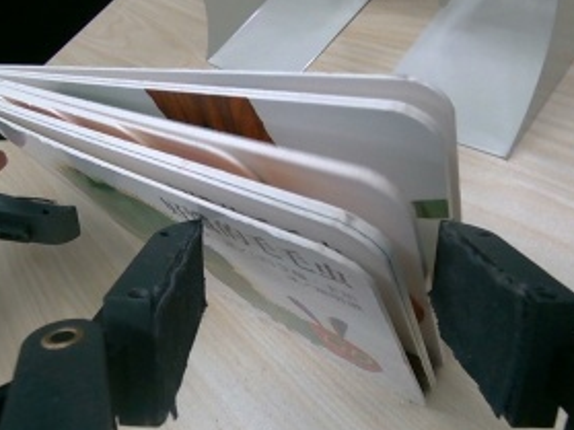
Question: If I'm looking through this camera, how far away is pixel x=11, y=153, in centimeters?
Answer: approximately 38.7 cm

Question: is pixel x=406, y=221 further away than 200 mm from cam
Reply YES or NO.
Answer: NO

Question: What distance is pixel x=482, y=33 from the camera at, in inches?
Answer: approximately 10.0 in

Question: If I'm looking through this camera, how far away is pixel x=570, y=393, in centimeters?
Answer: approximately 6.6 cm

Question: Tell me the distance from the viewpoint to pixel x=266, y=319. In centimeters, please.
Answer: approximately 21.7 cm

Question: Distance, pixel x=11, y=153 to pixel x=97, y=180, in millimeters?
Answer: approximately 277 mm

